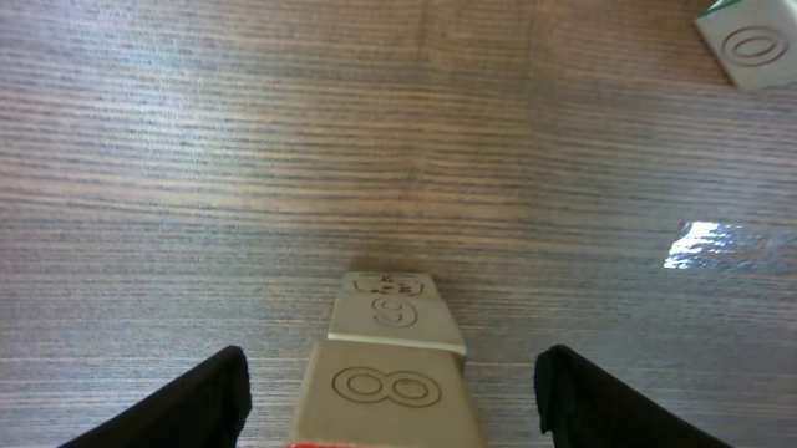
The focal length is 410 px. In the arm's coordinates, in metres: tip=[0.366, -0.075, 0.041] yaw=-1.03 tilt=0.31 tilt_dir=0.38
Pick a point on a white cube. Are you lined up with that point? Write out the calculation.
White cube: pixel (749, 26)
Where the gripper would land: (389, 296)
Error right in the picture ≈ 0.106 m
Error up in the picture ≈ 0.089 m
Picture right, in the arm's axes = (cos(yaw), sin(yaw)) = (cos(-1.03), sin(-1.03)) = (0.515, -0.857)
Picture up, in the arm's axes = (-sin(yaw), cos(yaw)) = (0.857, 0.515)
Move = error right * picture right + error up * picture up = 0.106 * (0.515, -0.857) + 0.089 * (0.857, 0.515) = (0.131, -0.045) m
Target = tip + move = (0.366, -0.075) + (0.131, -0.045) = (0.497, -0.120) m
Length of the move = sqrt(0.131^2 + (-0.045)^2) = 0.139 m
Lined up (within 0.02 m)? 0.139 >= 0.02, so no
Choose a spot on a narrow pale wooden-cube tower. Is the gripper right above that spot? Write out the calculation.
Narrow pale wooden-cube tower: pixel (382, 393)
Where the gripper would land: (389, 296)
Error right in the picture ≈ -0.003 m
Error up in the picture ≈ 0.010 m (measured in the arm's xy plane; from this camera angle, the point appears below the landing spot)
Picture right, in the arm's axes = (cos(yaw), sin(yaw)) = (cos(-1.03), sin(-1.03)) = (0.515, -0.857)
Picture up, in the arm's axes = (-sin(yaw), cos(yaw)) = (0.857, 0.515)
Move = error right * picture right + error up * picture up = -0.003 * (0.515, -0.857) + 0.010 * (0.857, 0.515) = (0.007, 0.008) m
Target = tip + move = (0.366, -0.075) + (0.007, 0.008) = (0.373, -0.067) m
Length of the move = sqrt(0.007^2 + 0.008^2) = 0.011 m
Lined up (within 0.02 m)? 0.011 < 0.02, so yes
